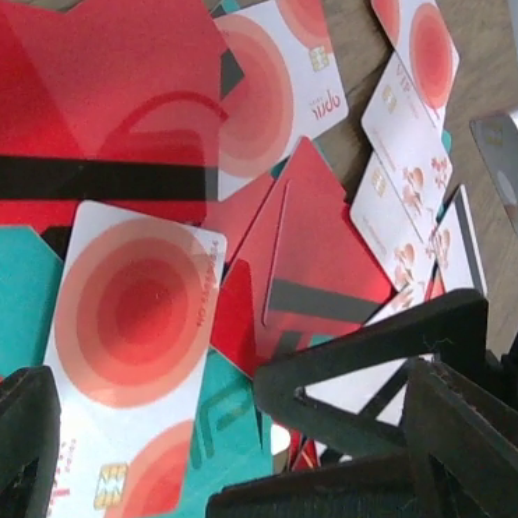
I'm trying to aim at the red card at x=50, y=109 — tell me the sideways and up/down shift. Depth aside, aligning with the red card at x=50, y=109 needs a move of 1.8 in left and 1.3 in up.
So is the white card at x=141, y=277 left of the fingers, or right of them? Measured against the claw, the white card at x=141, y=277 lies left.
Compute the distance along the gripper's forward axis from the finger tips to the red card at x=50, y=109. In the pointing direction, the distance still to close between the jaws and the red card at x=50, y=109 is 2.5 in.
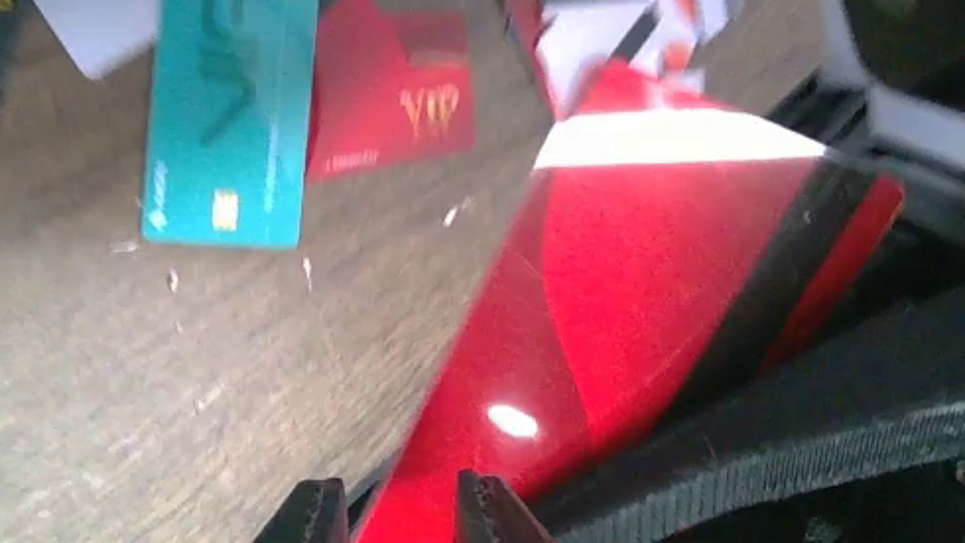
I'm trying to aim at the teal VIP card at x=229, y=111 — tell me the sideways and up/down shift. Depth aside, aligning with the teal VIP card at x=229, y=111 needs a move of 2.1 in left and 0.3 in up.
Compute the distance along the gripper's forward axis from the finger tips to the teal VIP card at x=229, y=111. In the pointing direction, the distance still to close between the jaws and the teal VIP card at x=229, y=111 is 6.4 in.
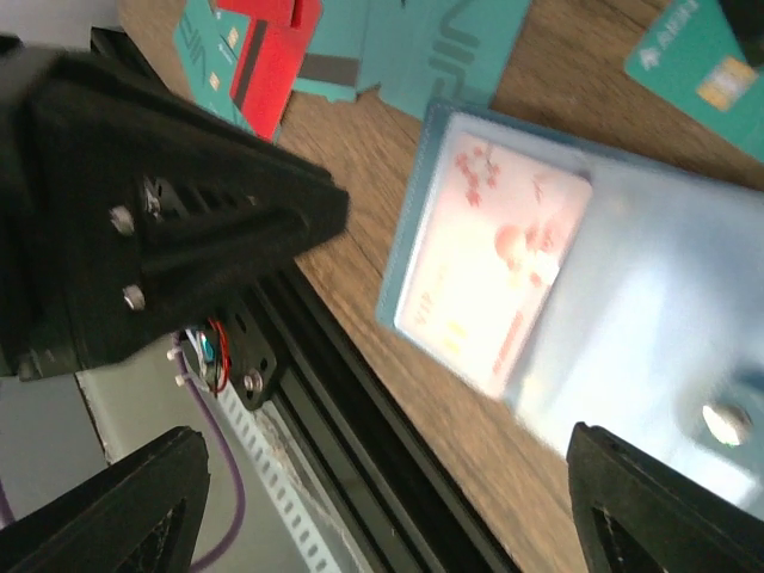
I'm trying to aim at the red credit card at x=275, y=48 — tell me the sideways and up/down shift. Depth aside, aligning with the red credit card at x=275, y=48 needs a move of 2.4 in left and 3.2 in up.
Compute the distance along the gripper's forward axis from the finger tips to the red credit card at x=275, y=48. In the pointing direction, the distance still to close between the jaws and the red credit card at x=275, y=48 is 8.3 in.
